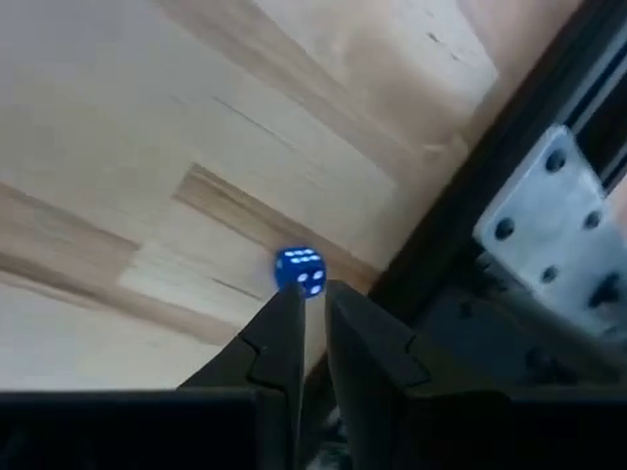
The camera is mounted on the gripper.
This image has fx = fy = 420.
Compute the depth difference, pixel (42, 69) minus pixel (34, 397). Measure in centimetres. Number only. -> 5.9
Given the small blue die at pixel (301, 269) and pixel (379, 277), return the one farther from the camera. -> pixel (379, 277)
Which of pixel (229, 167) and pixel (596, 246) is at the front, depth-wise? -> pixel (229, 167)
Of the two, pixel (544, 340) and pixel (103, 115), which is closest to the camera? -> pixel (103, 115)
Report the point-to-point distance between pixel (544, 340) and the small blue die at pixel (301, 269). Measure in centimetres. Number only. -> 7.7
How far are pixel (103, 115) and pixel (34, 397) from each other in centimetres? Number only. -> 8.8
